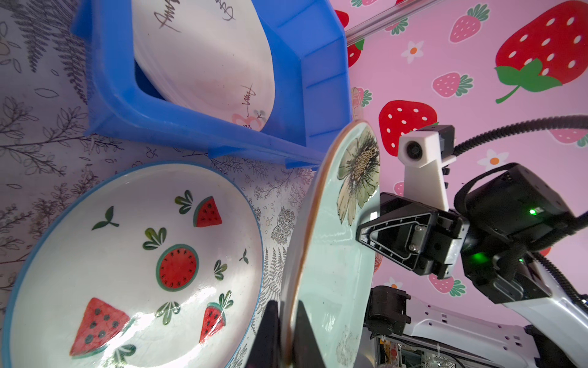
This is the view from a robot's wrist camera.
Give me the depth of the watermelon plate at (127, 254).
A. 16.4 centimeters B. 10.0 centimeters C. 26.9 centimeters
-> A
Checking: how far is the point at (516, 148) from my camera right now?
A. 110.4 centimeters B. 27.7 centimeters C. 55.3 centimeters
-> C
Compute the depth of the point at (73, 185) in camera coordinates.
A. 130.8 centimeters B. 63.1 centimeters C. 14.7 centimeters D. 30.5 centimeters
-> C
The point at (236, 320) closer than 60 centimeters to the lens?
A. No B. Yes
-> B
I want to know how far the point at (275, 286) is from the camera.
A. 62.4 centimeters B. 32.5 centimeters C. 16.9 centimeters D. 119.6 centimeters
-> B
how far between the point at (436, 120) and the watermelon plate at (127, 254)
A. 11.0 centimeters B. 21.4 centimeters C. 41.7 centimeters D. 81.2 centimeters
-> D
